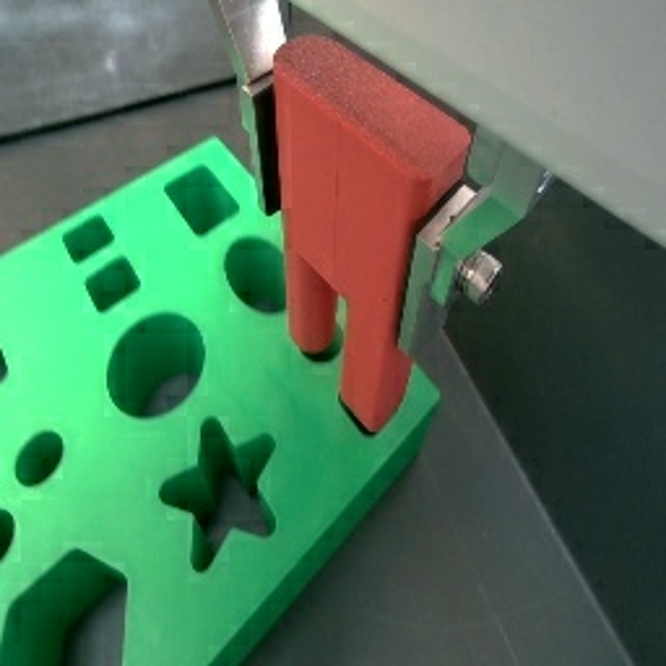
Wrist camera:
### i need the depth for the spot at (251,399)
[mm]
214

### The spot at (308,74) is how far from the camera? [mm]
122

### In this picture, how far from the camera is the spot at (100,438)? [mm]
202

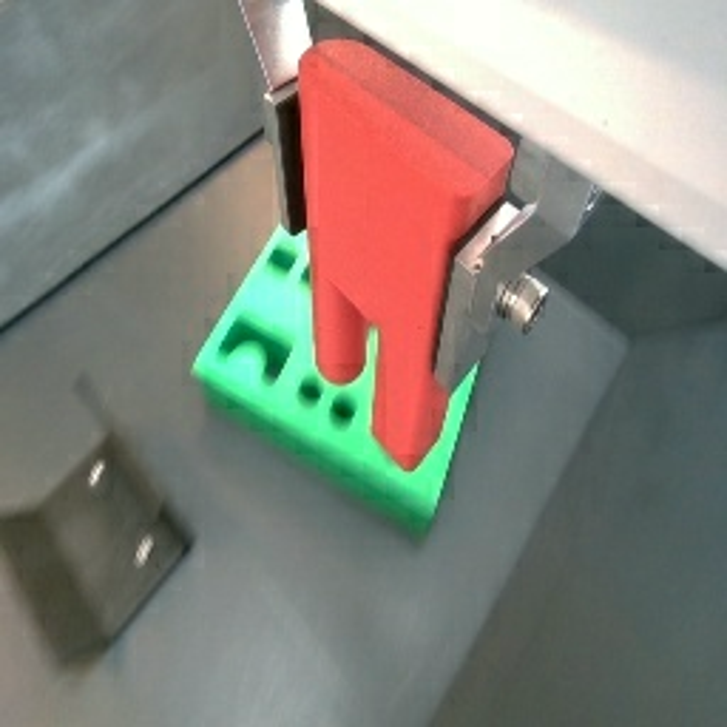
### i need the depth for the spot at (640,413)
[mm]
394

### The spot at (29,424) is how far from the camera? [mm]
422

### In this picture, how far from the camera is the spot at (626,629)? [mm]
279

